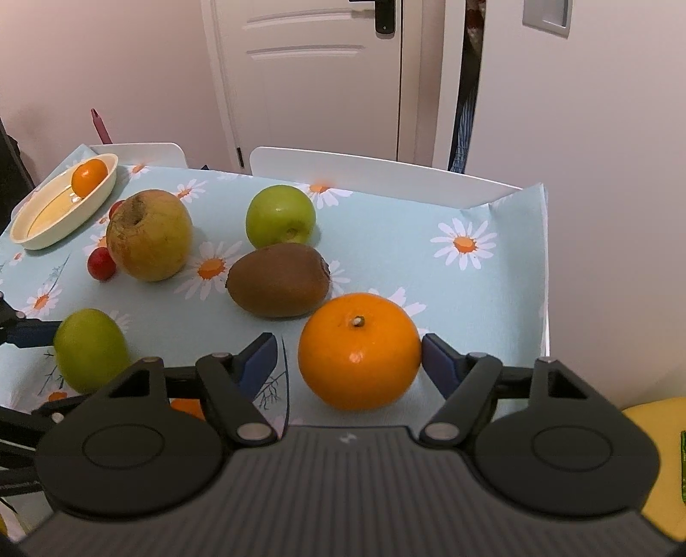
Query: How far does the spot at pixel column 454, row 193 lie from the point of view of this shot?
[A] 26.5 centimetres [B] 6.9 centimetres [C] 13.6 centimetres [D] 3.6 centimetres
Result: [A]
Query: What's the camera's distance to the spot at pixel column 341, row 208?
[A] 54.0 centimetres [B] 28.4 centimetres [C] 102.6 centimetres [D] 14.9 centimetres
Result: [B]
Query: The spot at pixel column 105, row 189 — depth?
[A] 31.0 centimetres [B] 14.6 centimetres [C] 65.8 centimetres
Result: [A]
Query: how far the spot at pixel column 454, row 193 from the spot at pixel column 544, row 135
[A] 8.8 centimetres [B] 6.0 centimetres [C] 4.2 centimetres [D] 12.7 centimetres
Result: [D]
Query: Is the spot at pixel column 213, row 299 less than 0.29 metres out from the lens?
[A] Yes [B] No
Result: [A]
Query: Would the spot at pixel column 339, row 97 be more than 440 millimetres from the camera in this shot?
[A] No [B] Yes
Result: [B]
